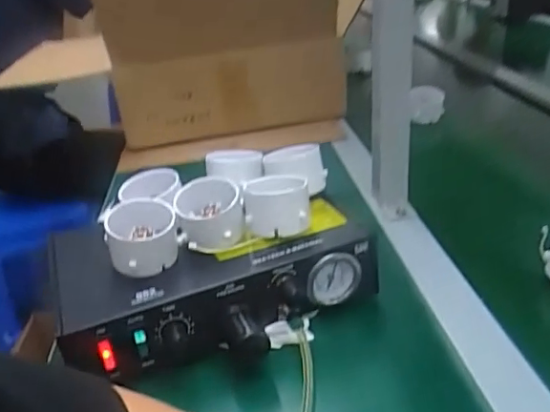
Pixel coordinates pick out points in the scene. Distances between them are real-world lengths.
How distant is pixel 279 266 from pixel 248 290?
29 mm

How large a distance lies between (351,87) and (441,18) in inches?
43.41

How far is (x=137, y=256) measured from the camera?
15.52 inches

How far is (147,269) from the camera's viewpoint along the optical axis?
0.407 meters

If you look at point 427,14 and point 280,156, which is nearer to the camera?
point 280,156

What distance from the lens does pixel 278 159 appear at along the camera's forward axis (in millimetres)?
472

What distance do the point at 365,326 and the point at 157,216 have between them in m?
0.189

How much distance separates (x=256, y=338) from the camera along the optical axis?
14.66 inches

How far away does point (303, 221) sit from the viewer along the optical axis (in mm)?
421

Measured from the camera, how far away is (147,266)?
405mm

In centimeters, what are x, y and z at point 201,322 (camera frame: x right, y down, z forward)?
(-5.2, 8.4, 40.0)

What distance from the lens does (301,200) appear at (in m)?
0.415

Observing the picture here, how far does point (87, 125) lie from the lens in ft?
4.854

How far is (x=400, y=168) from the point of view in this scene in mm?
569

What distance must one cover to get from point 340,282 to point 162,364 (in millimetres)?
146

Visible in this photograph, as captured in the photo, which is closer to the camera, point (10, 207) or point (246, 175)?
point (246, 175)

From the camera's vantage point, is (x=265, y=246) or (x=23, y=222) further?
(x=23, y=222)

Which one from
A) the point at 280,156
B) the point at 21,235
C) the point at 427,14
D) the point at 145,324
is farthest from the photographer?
the point at 427,14

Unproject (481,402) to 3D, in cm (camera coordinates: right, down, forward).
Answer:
(16.4, 15.7, 44.4)

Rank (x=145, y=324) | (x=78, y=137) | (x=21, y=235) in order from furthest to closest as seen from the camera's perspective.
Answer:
(x=78, y=137) > (x=21, y=235) > (x=145, y=324)

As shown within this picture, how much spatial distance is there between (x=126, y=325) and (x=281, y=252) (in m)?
0.122

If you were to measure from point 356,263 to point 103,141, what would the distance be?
1.254 metres

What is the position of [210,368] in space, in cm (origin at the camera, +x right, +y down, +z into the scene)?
(-4.7, 11.8, 40.6)
